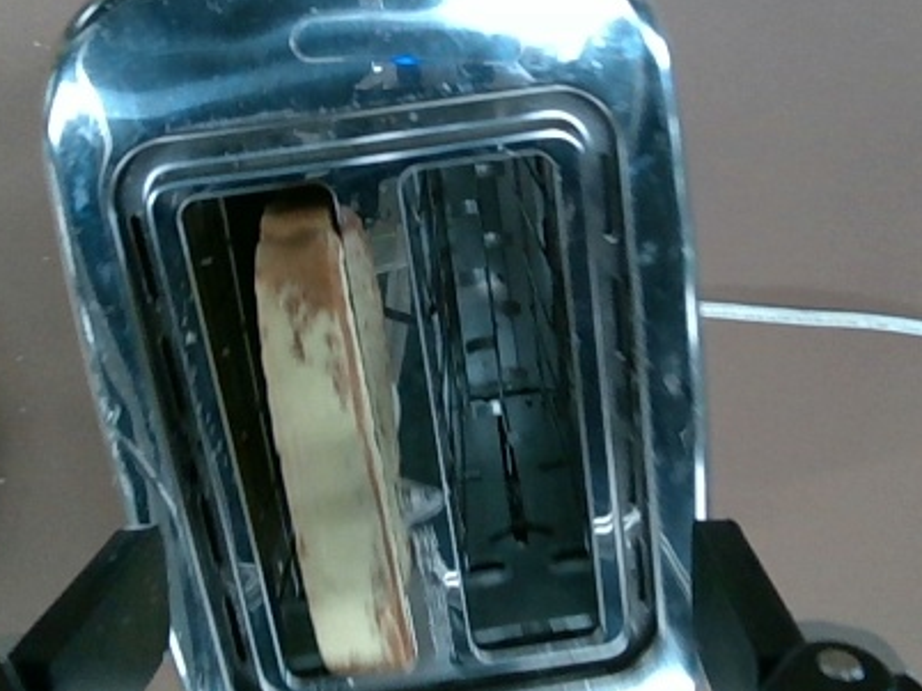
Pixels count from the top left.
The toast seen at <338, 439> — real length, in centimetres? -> 10.9 cm, roughly.
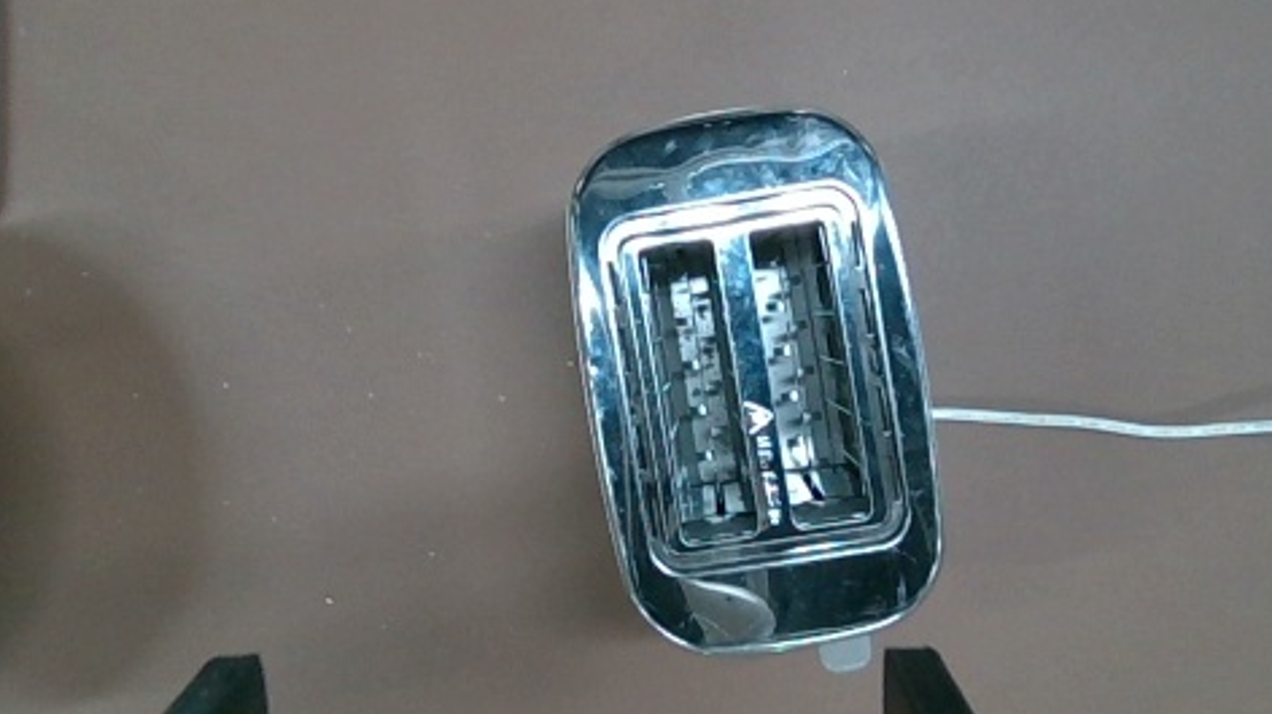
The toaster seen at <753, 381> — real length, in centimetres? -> 24.6 cm, roughly.
